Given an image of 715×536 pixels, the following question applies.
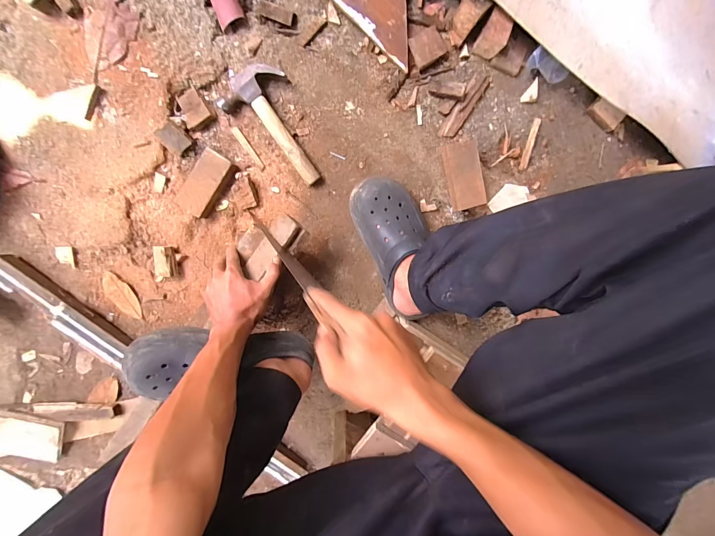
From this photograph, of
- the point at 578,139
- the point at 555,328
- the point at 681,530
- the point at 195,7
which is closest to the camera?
the point at 555,328

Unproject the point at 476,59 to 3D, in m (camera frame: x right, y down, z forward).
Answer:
(0.214, -0.375, 0.605)

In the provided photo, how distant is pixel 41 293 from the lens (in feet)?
2.007

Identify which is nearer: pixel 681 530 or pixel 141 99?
pixel 141 99

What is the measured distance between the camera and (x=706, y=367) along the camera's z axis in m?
0.244

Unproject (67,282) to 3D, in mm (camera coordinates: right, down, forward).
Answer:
(-561, 29, 652)

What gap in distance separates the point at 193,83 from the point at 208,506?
2.095 ft

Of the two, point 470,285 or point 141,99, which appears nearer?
point 470,285

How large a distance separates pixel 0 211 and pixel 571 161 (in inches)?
42.13

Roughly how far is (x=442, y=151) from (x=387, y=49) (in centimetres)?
19.8

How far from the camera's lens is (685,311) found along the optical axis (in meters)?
0.246

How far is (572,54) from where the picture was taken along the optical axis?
55.3 cm

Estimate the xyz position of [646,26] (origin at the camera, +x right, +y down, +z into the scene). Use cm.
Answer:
(48.5, -40.6, 56.6)

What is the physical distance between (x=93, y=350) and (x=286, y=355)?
16.02 inches

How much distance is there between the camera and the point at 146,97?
0.602 metres

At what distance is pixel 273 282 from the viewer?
1.704 feet

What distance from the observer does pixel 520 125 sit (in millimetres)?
633

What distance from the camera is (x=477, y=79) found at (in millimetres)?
602

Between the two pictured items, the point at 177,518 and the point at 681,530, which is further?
the point at 681,530

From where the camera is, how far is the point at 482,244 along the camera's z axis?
0.471 meters

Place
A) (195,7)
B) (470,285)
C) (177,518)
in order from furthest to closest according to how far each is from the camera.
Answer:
(195,7)
(470,285)
(177,518)

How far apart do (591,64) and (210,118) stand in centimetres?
66.6

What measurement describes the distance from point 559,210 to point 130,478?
50.0cm
